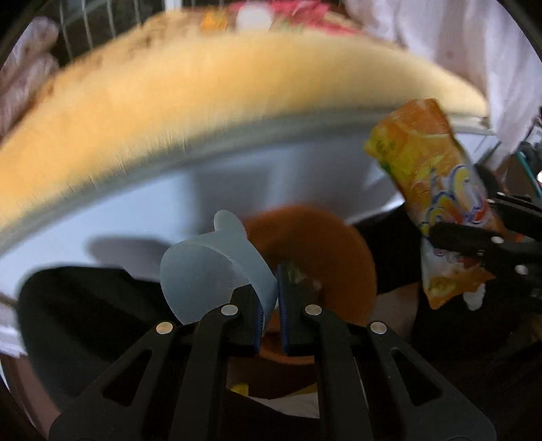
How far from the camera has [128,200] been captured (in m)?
0.20

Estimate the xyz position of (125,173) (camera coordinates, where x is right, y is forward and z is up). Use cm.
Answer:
(-11.9, 13.5, 3.8)

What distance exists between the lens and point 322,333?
62 millimetres

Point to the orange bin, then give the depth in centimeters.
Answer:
(338, 251), 37.7 centimeters

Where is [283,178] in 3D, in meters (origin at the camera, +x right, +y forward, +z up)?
(0.015, 0.275, 0.056)

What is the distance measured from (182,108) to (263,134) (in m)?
0.08

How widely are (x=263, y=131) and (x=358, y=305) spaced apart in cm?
30.1

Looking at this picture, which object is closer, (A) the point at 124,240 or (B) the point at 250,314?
(B) the point at 250,314

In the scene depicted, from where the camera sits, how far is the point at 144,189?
194 mm

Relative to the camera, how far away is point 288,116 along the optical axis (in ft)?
0.49

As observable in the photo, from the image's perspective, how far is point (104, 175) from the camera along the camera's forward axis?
0.384ft

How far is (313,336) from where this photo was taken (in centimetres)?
6.6

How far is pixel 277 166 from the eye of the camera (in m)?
0.25

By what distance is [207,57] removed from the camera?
0.339 ft

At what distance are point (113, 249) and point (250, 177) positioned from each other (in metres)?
0.24

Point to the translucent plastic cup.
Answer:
[209,271]

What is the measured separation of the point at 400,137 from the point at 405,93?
0.10 meters

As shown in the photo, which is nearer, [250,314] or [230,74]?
[250,314]

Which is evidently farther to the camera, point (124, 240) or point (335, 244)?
point (335, 244)
